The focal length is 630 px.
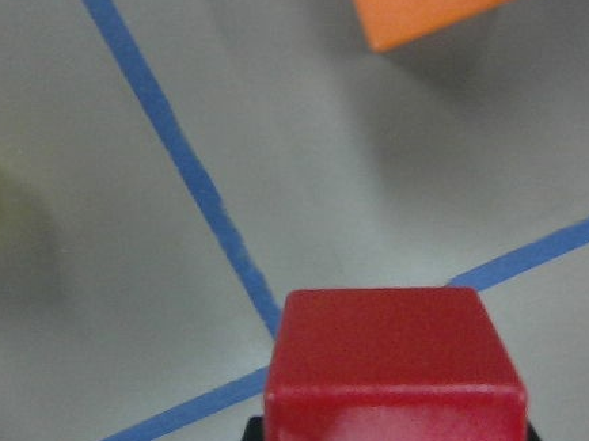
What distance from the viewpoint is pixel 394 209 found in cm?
23.9

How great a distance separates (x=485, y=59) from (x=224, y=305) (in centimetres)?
13.9

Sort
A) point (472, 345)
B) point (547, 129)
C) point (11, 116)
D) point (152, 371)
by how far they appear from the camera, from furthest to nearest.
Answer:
point (152, 371), point (11, 116), point (547, 129), point (472, 345)

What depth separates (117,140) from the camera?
0.808ft

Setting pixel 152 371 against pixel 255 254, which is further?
pixel 152 371

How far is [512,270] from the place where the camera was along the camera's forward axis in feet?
0.783

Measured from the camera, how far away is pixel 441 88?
0.225 metres

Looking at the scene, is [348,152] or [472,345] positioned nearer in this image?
[472,345]

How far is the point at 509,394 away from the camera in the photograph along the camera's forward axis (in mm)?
115

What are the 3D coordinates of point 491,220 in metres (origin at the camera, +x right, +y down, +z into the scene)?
(0.075, 0.000, 0.235)

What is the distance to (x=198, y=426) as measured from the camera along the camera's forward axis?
10.85 inches

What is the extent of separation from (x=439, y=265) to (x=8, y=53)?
0.594 ft

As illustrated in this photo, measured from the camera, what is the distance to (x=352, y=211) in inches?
9.51

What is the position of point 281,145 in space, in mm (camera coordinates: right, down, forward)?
(-5, -28, 238)

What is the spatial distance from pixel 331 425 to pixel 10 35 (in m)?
0.197

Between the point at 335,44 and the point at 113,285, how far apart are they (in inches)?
5.18

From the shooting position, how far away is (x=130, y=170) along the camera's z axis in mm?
249

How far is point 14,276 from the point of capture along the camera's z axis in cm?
26.7

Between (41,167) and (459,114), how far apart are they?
0.531 ft

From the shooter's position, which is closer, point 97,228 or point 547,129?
point 547,129

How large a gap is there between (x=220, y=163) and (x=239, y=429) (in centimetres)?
11.6

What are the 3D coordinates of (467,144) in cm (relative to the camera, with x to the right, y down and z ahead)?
(6.4, -2.8, 22.9)

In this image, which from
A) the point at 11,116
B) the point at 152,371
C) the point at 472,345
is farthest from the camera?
the point at 152,371
